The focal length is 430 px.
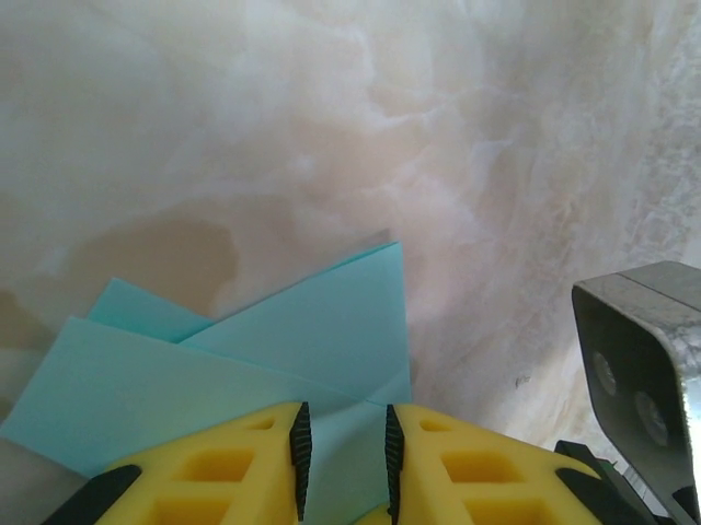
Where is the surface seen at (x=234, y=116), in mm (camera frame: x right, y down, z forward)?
(-17, -24, 68)

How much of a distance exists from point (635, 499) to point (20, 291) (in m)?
0.146

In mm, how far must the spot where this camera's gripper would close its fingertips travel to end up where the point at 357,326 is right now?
21

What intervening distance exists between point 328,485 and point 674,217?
0.317 metres

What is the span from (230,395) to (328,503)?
0.159 feet

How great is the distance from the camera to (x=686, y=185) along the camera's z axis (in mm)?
297

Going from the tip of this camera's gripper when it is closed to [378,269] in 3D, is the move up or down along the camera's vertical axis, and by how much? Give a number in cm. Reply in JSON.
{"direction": "up", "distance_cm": 3.3}

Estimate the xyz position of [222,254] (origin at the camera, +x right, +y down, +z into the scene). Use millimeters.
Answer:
(-20, -2, 72)

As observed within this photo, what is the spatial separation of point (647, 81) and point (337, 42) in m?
0.185

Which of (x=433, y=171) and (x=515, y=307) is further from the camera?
(x=515, y=307)

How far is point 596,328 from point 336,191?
6.6cm

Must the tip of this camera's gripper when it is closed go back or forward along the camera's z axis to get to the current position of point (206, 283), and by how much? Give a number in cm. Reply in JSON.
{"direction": "back", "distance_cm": 2.2}

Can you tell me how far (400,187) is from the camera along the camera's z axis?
0.098 metres

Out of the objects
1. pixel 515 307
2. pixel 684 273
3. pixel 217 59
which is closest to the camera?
pixel 217 59

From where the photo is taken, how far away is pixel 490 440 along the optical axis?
72 mm

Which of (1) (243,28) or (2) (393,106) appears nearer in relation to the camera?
(1) (243,28)

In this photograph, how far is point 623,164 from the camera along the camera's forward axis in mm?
199

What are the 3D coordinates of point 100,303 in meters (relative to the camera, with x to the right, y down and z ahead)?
(-0.035, 0.005, 0.061)

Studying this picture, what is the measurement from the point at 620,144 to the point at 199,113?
0.194m

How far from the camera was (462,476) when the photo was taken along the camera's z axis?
71 millimetres

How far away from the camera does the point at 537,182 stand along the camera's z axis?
14.4cm

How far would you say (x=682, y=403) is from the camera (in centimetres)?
7.1

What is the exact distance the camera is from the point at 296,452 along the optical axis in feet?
0.273

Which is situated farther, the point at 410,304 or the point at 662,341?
the point at 410,304

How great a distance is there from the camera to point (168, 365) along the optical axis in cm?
7.0

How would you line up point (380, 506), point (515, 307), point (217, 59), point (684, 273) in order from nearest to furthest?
point (217, 59) < point (684, 273) < point (380, 506) < point (515, 307)

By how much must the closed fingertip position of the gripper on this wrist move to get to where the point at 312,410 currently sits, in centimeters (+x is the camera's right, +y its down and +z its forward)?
(-0.8, -0.2, 0.1)
